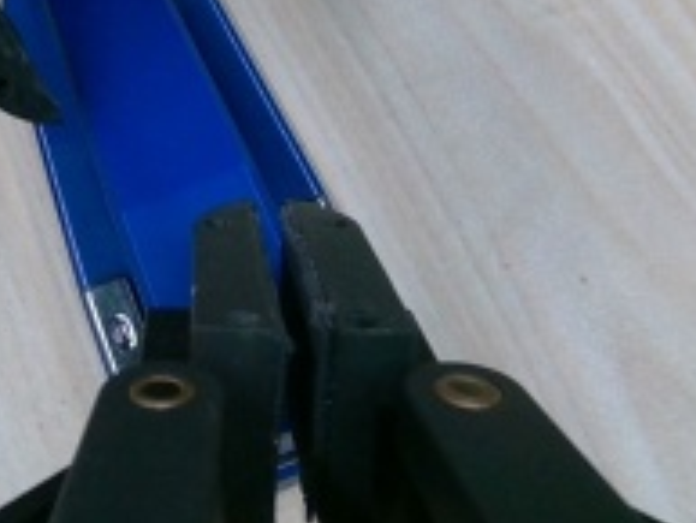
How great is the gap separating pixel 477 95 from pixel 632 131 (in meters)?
0.04

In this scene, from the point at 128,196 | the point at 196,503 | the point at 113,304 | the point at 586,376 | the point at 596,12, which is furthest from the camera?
the point at 596,12

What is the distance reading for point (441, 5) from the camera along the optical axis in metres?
0.20

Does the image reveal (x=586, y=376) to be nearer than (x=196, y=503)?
No

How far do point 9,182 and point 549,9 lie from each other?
5.34 inches

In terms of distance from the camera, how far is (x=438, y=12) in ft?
0.64

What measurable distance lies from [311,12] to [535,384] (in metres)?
0.10

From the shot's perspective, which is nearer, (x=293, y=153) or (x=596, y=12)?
(x=293, y=153)

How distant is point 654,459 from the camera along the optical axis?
17.2 centimetres

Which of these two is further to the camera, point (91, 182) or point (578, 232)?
point (578, 232)

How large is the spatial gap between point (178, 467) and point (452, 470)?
21mm

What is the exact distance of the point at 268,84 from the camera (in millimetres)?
185

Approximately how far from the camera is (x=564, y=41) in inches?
7.65

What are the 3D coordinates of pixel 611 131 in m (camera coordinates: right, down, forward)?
(0.058, -0.030, 0.189)

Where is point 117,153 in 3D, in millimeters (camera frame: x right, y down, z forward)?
(-36, -17, 118)

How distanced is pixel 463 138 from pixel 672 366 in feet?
0.21

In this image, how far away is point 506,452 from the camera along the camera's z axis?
6.6 cm

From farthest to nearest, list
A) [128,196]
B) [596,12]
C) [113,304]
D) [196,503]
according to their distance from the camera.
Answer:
[596,12]
[113,304]
[128,196]
[196,503]

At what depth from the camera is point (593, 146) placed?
0.19 metres

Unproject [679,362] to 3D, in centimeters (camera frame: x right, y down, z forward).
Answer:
(6.6, 2.0, 17.7)

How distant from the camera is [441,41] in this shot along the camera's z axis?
0.19 metres

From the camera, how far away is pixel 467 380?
3.00 inches
